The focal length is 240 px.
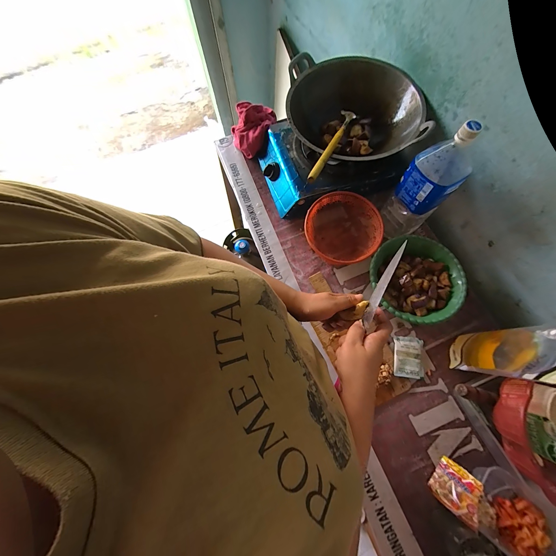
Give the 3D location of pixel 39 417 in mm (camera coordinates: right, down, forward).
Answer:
(-109, 64, 109)

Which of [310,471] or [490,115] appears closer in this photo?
[310,471]

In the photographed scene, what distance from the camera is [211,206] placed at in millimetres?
2343

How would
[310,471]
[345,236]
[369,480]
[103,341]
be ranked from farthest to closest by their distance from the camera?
[345,236] > [369,480] > [310,471] > [103,341]

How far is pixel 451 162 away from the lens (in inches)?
17.48

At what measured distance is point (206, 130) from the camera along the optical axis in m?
1.76

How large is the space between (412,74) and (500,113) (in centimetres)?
23.0

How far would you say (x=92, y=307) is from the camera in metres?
0.13

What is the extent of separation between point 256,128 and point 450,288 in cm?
68.7

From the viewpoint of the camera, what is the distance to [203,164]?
1.97 m

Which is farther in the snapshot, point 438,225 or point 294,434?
point 438,225

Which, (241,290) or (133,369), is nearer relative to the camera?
(133,369)

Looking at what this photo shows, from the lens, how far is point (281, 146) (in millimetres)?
685

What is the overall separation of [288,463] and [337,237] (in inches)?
23.85

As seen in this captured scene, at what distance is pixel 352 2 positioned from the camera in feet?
2.11

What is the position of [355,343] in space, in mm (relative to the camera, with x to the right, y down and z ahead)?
(103, 87, 317)

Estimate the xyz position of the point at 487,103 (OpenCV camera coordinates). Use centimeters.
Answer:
(41.6, -34.6, 47.1)

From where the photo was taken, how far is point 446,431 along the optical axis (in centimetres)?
53.1

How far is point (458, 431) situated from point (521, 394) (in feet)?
0.54

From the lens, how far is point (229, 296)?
182 mm

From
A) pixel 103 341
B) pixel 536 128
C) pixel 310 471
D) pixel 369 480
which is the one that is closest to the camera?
pixel 103 341

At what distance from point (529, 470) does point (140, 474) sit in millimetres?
625

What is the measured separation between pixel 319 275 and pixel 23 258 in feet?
1.89
